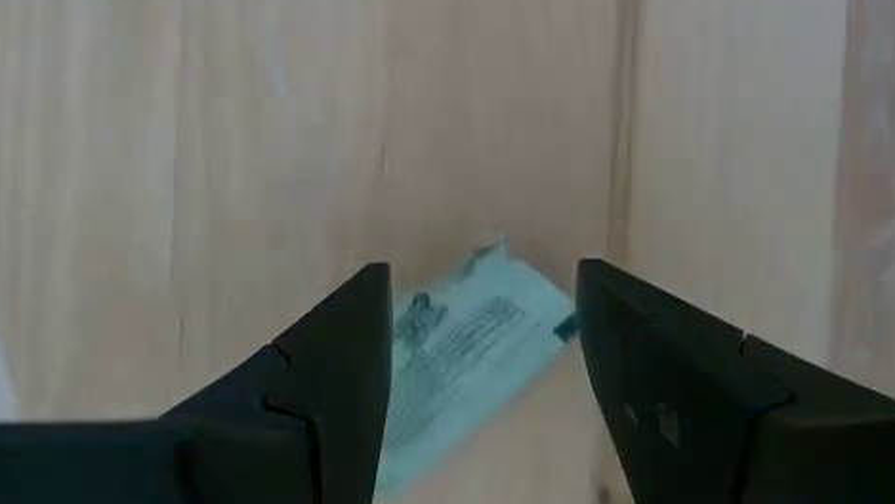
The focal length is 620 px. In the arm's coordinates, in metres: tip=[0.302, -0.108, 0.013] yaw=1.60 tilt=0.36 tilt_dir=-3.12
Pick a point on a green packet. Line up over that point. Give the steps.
Green packet: at (483, 327)
Spot straight below the gripper: (471, 264)
Offset right in the image ~ 0.003 m
Offset up in the image ~ -0.013 m
Image right, in the arm's axes = (cos(yaw), sin(yaw)) = (cos(1.60), sin(1.60)) = (-0.029, 1.000)
Image up, in the arm's axes = (-sin(yaw), cos(yaw)) = (-1.000, -0.029)
Move = offset right * image right + offset up * image up = 0.003 * (-0.029, 1.000) + (-0.013) * (-1.000, -0.029) = (0.013, 0.003) m
Goal = tip + move = (0.302, -0.108) + (0.013, 0.003) = (0.315, -0.105) m
Distance to move = sqrt(0.013**2 + 0.003**2) = 0.013 m
Already lined up (within 0.02 m)? 0.013 < 0.02, so yes
